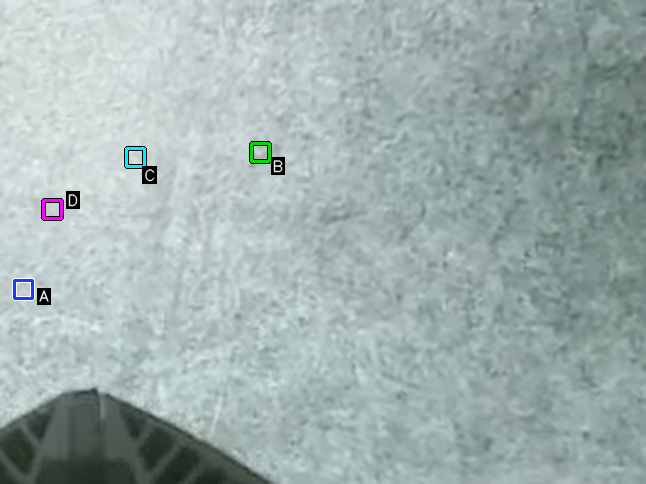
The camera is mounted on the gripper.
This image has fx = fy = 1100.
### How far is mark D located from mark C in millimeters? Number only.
26

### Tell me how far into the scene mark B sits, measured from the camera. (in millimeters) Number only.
278

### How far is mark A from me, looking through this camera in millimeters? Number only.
278

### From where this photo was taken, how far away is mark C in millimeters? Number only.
279

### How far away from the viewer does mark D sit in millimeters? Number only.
279

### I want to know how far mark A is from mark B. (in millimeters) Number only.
71

